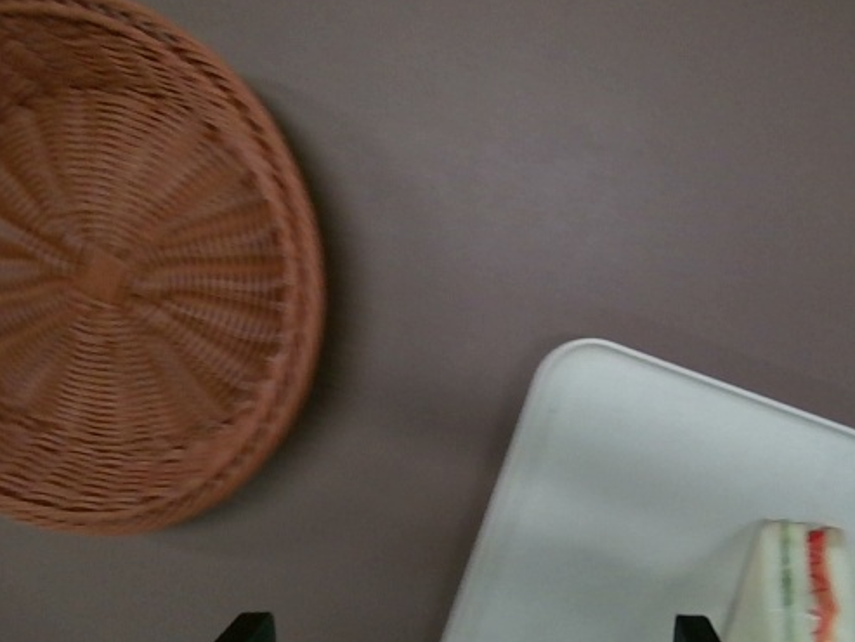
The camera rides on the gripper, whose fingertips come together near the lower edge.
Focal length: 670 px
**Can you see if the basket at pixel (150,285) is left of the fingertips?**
Yes

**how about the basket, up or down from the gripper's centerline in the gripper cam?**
Move the hand up.

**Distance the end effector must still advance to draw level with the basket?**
0.254m ahead.

